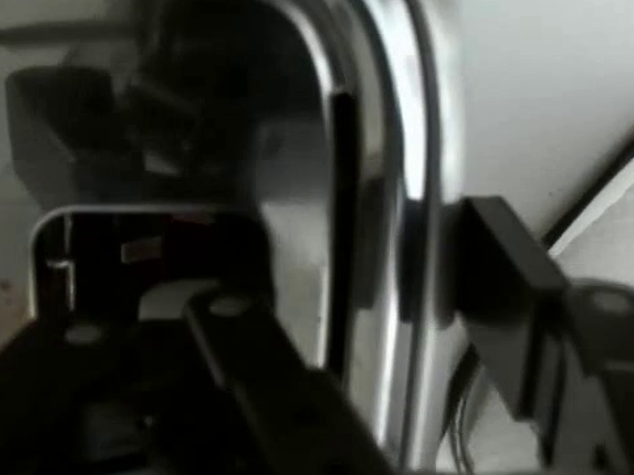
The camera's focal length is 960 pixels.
Prompt: What's the as-the-crow-flies distance from point (381, 15) to point (101, 133)?
(1) 9.6 centimetres
(2) 4.2 centimetres
(3) 6.3 centimetres
Response: 2

Prompt: How long would a straight line from point (410, 25) to point (499, 246) be?
(1) 16.0 centimetres
(2) 31.6 centimetres
(3) 8.1 centimetres
(4) 4.1 centimetres
Response: 4

Prompt: Compute the norm of the vector from point (571, 433) to point (160, 37).
(1) 30.2 centimetres
(2) 14.8 centimetres
(3) 3.6 centimetres
(4) 7.3 centimetres
Response: 4

